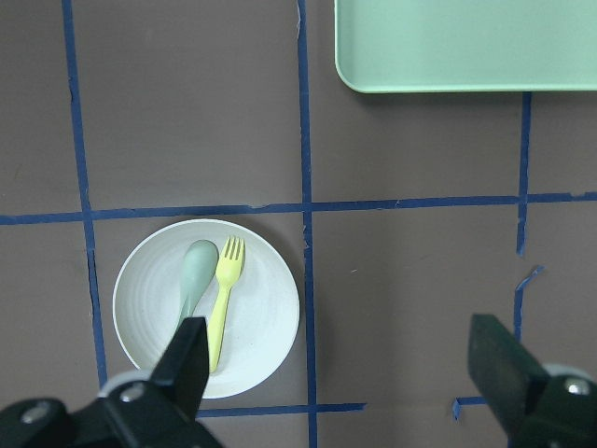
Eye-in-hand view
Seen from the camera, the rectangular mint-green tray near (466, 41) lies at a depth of 45.0 centimetres.
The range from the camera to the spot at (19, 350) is 48.9 centimetres.
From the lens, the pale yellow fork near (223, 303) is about 47.0 centimetres away.
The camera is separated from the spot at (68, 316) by 48.6 centimetres.
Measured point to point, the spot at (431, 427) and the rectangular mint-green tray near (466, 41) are 43.3 centimetres apart.
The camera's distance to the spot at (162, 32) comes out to 44.3 centimetres.
